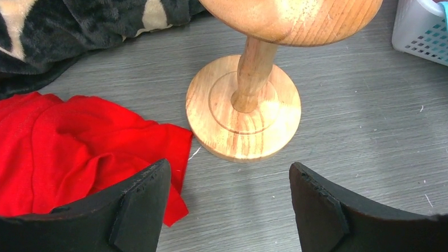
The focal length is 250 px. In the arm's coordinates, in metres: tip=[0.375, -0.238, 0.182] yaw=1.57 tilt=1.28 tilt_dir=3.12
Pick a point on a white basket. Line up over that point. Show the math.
White basket: at (420, 39)
Going straight down, the gripper lands at: (219, 205)
Offset right in the picture ≈ 0.283 m
Offset up in the picture ≈ 0.225 m
Picture right, in the arm's axes = (cos(yaw), sin(yaw)) = (cos(1.57), sin(1.57)) = (0.001, 1.000)
Picture up, in the arm's axes = (-sin(yaw), cos(yaw)) = (-1.000, 0.001)
Move = offset right · picture right + offset up · picture up = 0.283 · (0.001, 1.000) + 0.225 · (-1.000, 0.001) = (-0.225, 0.283) m
Target = tip + move = (0.375, -0.238) + (-0.225, 0.283) = (0.150, 0.045) m
Distance to move = √((-0.225)² + 0.283²) = 0.362 m
Lined up already (within 0.02 m)? 0.362 ≥ 0.02, so no
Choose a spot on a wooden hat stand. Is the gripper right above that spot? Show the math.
Wooden hat stand: at (243, 102)
Going straight down, the gripper lands at: (219, 205)
Offset right in the picture ≈ 0.025 m
Offset up in the picture ≈ 0.112 m
Picture right, in the arm's axes = (cos(yaw), sin(yaw)) = (cos(1.57), sin(1.57)) = (0.001, 1.000)
Picture up, in the arm's axes = (-sin(yaw), cos(yaw)) = (-1.000, 0.001)
Move = offset right · picture right + offset up · picture up = 0.025 · (0.001, 1.000) + 0.112 · (-1.000, 0.001) = (-0.112, 0.025) m
Target = tip + move = (0.375, -0.238) + (-0.112, 0.025) = (0.263, -0.213) m
Distance to move = √((-0.112)² + 0.025²) = 0.115 m
Lined up (within 0.02 m)? 0.115 ≥ 0.02, so no
